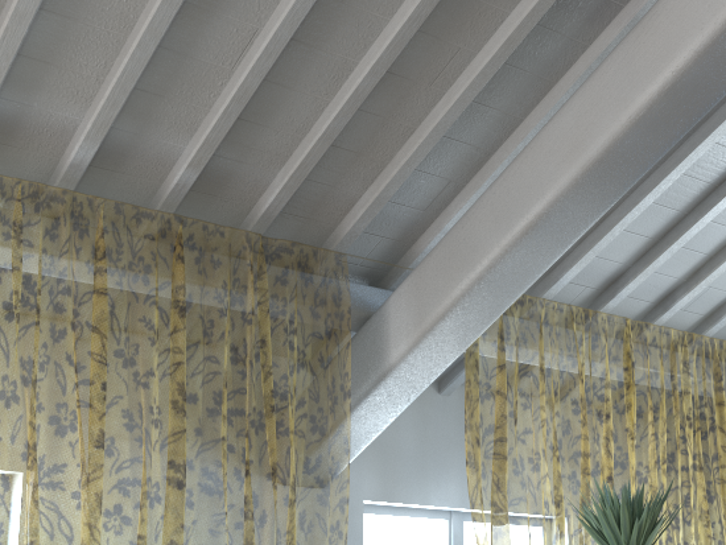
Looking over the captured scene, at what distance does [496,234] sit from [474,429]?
37.3ft

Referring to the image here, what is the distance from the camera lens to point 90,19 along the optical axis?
13.1 feet

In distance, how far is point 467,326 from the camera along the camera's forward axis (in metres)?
5.00

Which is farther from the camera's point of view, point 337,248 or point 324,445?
point 324,445

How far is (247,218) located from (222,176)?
0.28 meters

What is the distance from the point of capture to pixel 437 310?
490 centimetres

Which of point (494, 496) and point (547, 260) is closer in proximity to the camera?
point (547, 260)

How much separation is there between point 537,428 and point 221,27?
27.0 feet

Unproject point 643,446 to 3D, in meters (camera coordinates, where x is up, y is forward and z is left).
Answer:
(-1.90, 12.69, -3.05)

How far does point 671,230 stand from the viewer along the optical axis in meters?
5.87

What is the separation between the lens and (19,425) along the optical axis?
952cm

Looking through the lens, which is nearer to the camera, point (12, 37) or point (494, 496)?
point (12, 37)

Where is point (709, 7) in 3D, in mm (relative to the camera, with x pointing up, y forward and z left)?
(884, 4025, -1160)

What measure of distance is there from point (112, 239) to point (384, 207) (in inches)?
213

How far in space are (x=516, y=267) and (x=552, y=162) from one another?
478mm

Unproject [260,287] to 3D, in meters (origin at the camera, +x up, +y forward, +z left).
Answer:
(-0.20, 15.57, 1.36)

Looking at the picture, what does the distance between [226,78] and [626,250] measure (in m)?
2.46

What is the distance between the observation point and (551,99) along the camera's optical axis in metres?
4.85

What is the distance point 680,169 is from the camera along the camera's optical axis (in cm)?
540

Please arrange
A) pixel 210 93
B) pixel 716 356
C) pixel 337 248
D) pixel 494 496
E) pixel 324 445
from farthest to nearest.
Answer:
pixel 716 356, pixel 494 496, pixel 324 445, pixel 337 248, pixel 210 93

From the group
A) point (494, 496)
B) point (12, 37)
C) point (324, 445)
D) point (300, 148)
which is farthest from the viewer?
point (494, 496)

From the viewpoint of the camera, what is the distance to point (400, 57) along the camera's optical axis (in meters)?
4.50

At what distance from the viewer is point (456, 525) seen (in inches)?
254
